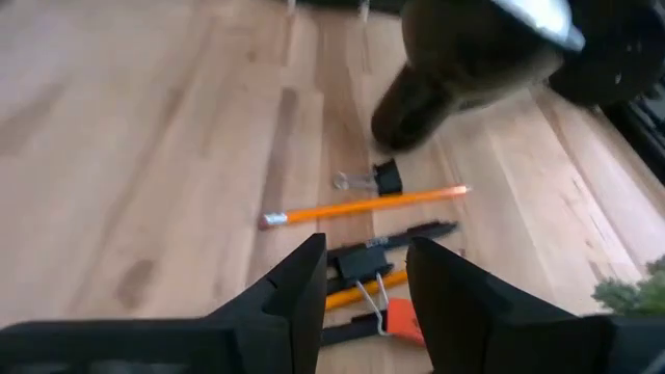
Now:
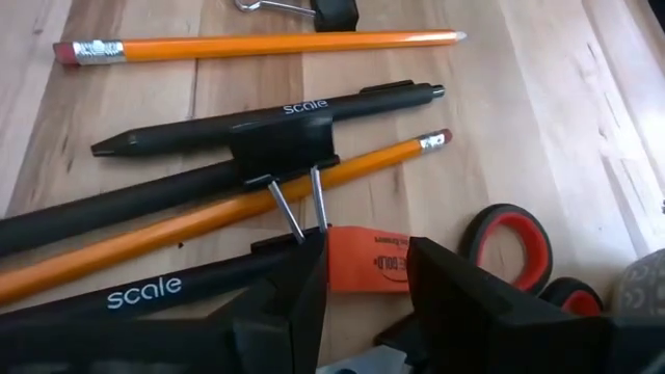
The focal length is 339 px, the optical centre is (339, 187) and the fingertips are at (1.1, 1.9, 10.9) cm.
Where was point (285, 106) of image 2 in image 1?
[365, 242]
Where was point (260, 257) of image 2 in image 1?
[355, 325]
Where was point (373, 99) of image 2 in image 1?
[414, 233]
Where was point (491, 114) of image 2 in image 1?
[496, 237]
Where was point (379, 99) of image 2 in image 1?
[418, 233]
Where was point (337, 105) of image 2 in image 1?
[393, 239]
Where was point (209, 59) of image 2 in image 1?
[323, 217]
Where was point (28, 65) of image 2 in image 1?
[245, 227]
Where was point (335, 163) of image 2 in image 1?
[388, 271]
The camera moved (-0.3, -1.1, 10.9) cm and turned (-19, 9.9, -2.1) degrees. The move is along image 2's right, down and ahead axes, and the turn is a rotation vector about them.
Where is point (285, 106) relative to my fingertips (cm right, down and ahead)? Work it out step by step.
Same point in image 1: (365, 242)
Lens distortion: small
With the camera's turn undone = (365, 242) rotated by (19, -9.9, 2.1) degrees = (306, 128)
Shift in y = 128 − 106 = 22 px
Pixels from centre = 128 − 187 = -59 px
Depth = (focal length × move down − pixels from centre × move ahead) ÷ shift = (339 × (-1.1) − (-59) × 10.9) ÷ 22 = (-372.9 − (-643.1)) ÷ 22 = 270.2 ÷ 22 = 12.3 cm
Right of the camera = (x − centre x) × depth ÷ focal length = (285 − 339) × 12.3 ÷ 339 = -2.0 cm
Down from the camera = (y − centre y) × depth ÷ focal length = (106 − 187) × 12.3 ÷ 339 = -2.9 cm
From the fingertips = (right, down, depth) − fingertips = (-2.0, -2.9, 12.3) − (1.1, 1.9, 10.9) = (-3.1, -4.8, 1.4) cm
Between the fingers? no
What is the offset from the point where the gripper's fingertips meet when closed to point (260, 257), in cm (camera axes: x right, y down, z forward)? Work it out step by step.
Same point in image 1: (355, 325)
Lens distortion: small
With the camera's turn undone = (355, 325) rotated by (19, -9.9, 2.1) degrees = (294, 205)
Shift in y = 205 − 257 = -52 px
Pixels from centre = 205 − 187 = 18 px
Depth = (focal length × move down − pixels from centre × move ahead) ÷ shift = (339 × (-1.1) − 18 × 10.9) ÷ (-52) = (-372.9 − 196.2) ÷ (-52) = -569.1 ÷ (-52) = 10.9 cm
Right of the camera = (x − centre x) × depth ÷ focal length = (260 − 339) × 10.9 ÷ 339 = -2.5 cm
Down from the camera = (y − centre y) × depth ÷ focal length = (257 − 187) × 10.9 ÷ 339 = 2.3 cm
From the fingertips = (right, down, depth) − fingertips = (-2.5, 2.3, 10.9) − (1.1, 1.9, 10.9) = (-3.6, 0.4, 0.0) cm
Between the fingers? maybe
